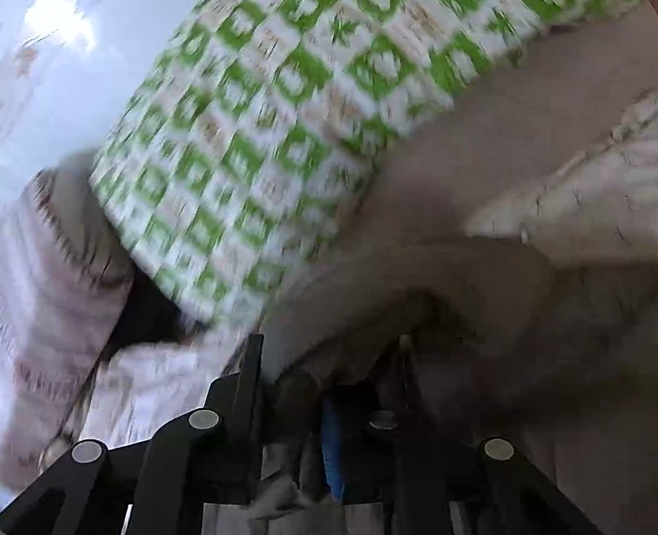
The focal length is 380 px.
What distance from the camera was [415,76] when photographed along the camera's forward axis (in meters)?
0.244

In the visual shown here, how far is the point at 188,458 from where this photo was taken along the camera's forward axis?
62mm

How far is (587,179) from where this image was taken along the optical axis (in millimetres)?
325

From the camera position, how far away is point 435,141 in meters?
0.338

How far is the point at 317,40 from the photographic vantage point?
24.8cm

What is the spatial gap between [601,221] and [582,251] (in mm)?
43

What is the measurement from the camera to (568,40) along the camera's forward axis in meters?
0.275

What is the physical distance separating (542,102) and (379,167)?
0.187 m

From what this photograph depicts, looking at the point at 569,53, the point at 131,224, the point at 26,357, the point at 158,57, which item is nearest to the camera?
the point at 569,53

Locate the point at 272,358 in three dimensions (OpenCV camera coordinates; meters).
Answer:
(-0.014, 0.024, 0.097)

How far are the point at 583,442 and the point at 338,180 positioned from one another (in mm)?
271

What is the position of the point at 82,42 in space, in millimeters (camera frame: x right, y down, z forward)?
(-396, -368, 448)

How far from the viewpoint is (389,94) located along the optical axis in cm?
25.3

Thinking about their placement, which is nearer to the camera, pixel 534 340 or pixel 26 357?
pixel 534 340

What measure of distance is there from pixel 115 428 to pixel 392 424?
631 millimetres

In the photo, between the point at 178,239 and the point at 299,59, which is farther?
the point at 178,239

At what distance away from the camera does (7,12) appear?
36.2cm

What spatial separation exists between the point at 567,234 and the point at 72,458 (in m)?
0.386

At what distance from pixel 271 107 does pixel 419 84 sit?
11.7 cm

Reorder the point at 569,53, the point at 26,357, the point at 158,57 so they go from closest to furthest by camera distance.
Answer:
1. the point at 569,53
2. the point at 158,57
3. the point at 26,357

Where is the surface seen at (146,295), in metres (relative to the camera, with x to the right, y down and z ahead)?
(-0.288, 0.047, 0.557)

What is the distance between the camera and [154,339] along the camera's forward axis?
1.862ft

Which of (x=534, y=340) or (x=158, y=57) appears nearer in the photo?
(x=534, y=340)
